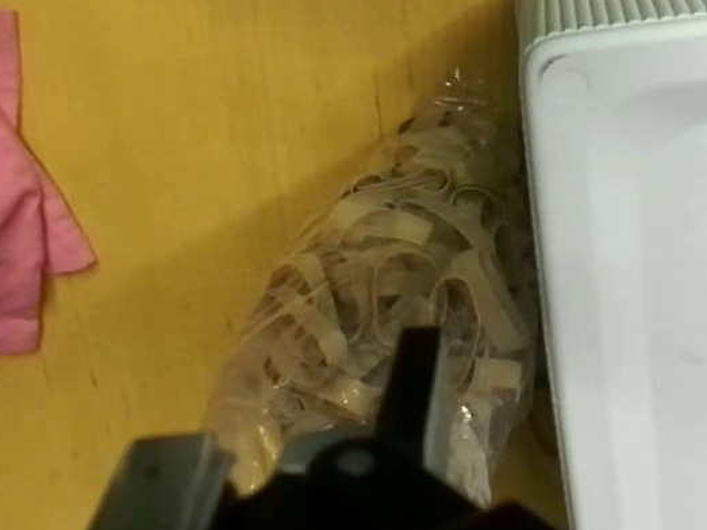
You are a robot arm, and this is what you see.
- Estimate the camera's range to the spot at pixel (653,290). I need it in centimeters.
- about 39.9 centimetres
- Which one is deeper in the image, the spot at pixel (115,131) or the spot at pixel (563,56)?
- the spot at pixel (115,131)
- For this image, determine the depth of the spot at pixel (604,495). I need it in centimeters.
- about 44.2 centimetres
